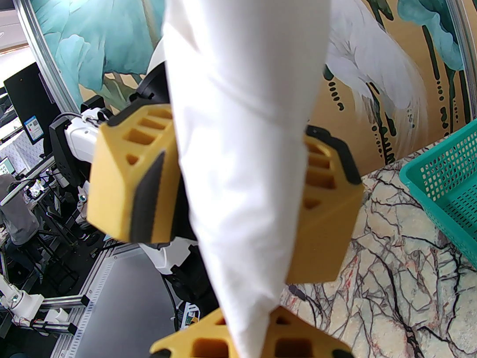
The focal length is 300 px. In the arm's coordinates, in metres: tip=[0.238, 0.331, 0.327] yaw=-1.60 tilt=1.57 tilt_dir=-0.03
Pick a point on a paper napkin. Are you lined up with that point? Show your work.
Paper napkin: at (246, 98)
Where the gripper would land if lowered straight down: below the picture
Error right in the picture ≈ 0.025 m
Error up in the picture ≈ -0.006 m, ignoring height (the point only appears above the landing spot because of the viewpoint)
Picture right, in the arm's axes = (cos(yaw), sin(yaw)) = (cos(-1.60), sin(-1.60)) = (-0.029, -1.000)
Picture up, in the arm's axes = (-sin(yaw), cos(yaw)) = (1.000, -0.029)
Move = error right × picture right + error up × picture up = 0.025 × (-0.029, -1.000) + (-0.006) × (1.000, -0.029) = (-0.007, -0.025) m
Goal = tip + move = (0.238, 0.331) + (-0.007, -0.025) = (0.231, 0.306) m
Distance to move = √((-0.007)² + (-0.025)²) = 0.026 m
Lined up (within 0.02 m)? 0.026 ≥ 0.02, so no
